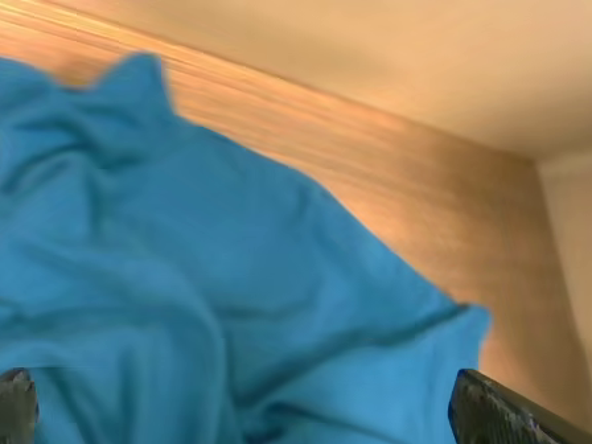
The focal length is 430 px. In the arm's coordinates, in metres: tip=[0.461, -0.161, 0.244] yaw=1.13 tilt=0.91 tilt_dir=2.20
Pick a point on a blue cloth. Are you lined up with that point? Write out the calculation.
Blue cloth: pixel (238, 344)
Where the gripper would land if lowered straight down: (60, 378)
Gap right in the picture ≈ 0.153 m
Gap up in the picture ≈ 0.030 m
Picture right, in the arm's axes = (cos(yaw), sin(yaw)) = (cos(1.13), sin(1.13)) = (0.427, 0.904)
Picture up, in the arm's axes = (-sin(yaw), cos(yaw)) = (-0.904, 0.427)
Move = gap right · picture right + gap up · picture up = 0.153 · (0.427, 0.904) + 0.030 · (-0.904, 0.427) = (0.038, 0.151) m
New position = tip + move = (0.461, -0.161) + (0.038, 0.151) = (0.499, -0.010) m
Distance to move = √(0.038² + 0.151²) = 0.156 m
Lined up (within 0.02 m)? 0.156 ≥ 0.02, so no
